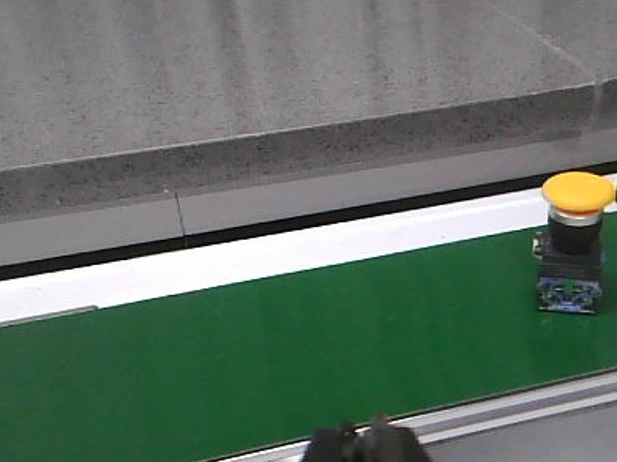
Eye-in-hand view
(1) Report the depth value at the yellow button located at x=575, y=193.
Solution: Depth: 421 millimeters.
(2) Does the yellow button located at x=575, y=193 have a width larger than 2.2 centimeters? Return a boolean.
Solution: true
